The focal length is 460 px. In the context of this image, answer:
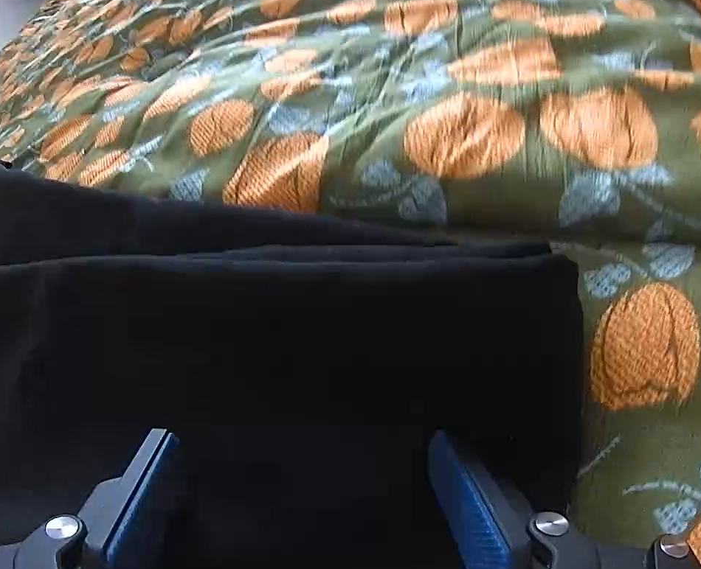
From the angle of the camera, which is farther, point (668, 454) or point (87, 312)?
point (87, 312)

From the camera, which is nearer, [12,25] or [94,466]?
[94,466]

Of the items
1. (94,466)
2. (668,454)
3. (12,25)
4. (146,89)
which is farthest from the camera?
(12,25)

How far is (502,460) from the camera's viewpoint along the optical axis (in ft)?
0.331

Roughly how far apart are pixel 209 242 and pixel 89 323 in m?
0.052

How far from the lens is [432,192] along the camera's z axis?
14.6 centimetres

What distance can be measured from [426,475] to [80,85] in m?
0.439

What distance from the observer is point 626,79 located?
149 millimetres

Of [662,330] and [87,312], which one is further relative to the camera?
[87,312]

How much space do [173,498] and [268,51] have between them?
0.840 feet

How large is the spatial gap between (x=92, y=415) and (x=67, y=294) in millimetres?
45

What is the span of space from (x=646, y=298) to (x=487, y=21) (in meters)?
0.183

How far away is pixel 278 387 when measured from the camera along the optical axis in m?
0.117

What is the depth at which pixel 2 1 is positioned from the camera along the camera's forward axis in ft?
5.133

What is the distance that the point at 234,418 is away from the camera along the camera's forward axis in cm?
12.0

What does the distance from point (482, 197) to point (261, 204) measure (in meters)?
0.082

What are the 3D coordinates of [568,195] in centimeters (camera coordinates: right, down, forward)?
(6.9, -2.9, 13.0)

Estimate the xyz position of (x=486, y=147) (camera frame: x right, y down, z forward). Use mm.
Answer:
(48, -48, 150)

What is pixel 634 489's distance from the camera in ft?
0.281

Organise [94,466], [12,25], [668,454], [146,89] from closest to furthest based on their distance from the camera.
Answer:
[668,454] < [94,466] < [146,89] < [12,25]

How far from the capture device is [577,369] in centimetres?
9.8

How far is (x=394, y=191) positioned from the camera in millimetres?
151

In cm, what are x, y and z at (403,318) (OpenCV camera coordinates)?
(1.2, 0.8, 10.4)
